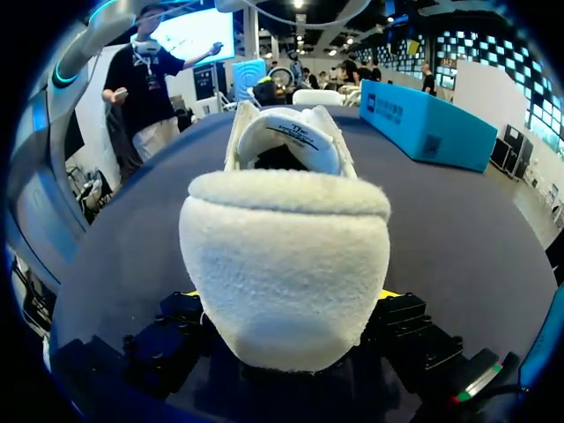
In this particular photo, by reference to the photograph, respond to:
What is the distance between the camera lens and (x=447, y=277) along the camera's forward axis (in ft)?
0.419

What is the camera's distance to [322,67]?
13.608 ft

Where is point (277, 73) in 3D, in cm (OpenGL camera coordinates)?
(-27.6, 233.8, -236.6)

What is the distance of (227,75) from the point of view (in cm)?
327.3

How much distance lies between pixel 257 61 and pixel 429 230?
3.229 metres

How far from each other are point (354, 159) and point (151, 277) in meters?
0.333

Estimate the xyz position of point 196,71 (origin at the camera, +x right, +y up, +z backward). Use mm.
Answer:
(-2472, 3657, -3113)

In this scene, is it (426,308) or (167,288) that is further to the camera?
(167,288)

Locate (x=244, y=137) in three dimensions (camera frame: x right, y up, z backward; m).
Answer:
(-0.027, 0.043, -0.091)

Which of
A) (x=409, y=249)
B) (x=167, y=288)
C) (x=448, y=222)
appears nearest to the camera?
(x=167, y=288)

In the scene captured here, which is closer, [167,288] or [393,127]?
[167,288]

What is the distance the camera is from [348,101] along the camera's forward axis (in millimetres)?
2026

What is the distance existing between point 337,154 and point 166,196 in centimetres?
26.6

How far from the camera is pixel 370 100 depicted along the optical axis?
442 millimetres

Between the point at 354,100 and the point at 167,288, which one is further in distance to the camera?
the point at 354,100

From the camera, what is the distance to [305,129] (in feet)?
0.283

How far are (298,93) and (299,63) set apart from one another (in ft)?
6.693

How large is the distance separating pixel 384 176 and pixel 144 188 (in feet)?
1.379

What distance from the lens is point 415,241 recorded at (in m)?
0.164

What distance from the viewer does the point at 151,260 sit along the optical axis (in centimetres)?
15.3

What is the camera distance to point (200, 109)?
11.889ft

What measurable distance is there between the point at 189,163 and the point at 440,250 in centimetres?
42.7

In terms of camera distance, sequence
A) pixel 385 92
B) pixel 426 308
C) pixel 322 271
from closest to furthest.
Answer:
1. pixel 322 271
2. pixel 426 308
3. pixel 385 92
